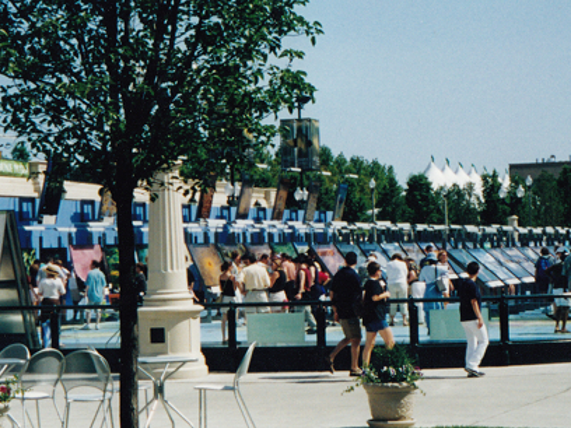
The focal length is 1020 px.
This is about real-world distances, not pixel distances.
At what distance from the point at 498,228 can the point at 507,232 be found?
0.99 metres

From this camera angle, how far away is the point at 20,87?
718cm

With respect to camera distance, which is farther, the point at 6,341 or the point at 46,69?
the point at 6,341

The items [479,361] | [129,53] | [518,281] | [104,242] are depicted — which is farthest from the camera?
[104,242]

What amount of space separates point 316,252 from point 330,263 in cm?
87

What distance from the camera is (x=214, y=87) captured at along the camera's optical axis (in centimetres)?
723

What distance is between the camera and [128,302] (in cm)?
721

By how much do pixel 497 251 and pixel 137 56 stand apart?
2374 centimetres

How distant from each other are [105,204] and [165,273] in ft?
67.0

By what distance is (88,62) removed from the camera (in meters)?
7.15

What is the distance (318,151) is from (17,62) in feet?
110

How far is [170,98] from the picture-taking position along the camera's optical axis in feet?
23.7

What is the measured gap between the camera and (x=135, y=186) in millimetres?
7206

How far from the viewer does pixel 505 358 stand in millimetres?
16809

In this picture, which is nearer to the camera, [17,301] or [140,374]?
[140,374]

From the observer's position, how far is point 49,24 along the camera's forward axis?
696cm

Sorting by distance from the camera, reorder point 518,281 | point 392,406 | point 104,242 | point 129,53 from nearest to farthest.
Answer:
point 129,53, point 392,406, point 518,281, point 104,242

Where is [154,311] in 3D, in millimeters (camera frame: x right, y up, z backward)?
(-2022, -1504, -15794)

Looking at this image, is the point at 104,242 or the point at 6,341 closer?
the point at 6,341

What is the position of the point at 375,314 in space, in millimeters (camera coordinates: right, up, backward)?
(1360, -1507, -15277)

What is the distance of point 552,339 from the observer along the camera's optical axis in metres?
17.1

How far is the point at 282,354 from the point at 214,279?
12777 millimetres

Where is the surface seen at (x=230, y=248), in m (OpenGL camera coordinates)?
(-1.69, -1.05, -31.17)
